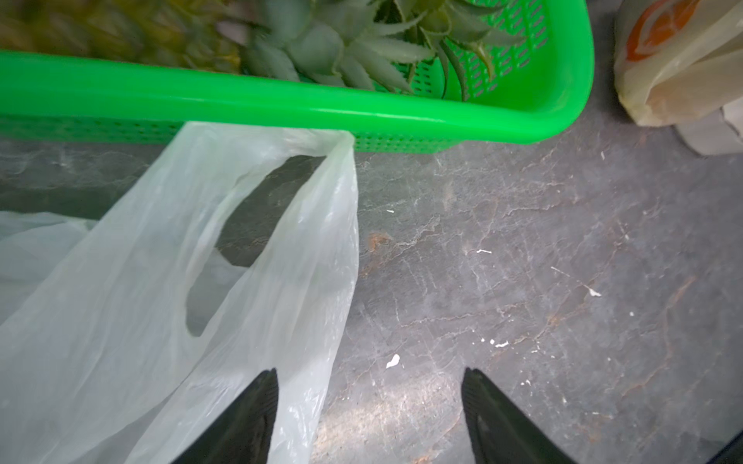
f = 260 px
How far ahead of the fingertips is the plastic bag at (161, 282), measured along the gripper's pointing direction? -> 1.4 inches.
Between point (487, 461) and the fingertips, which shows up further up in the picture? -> The fingertips.
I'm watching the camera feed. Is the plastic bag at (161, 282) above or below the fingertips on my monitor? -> Above.
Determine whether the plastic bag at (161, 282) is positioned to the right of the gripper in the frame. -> No.
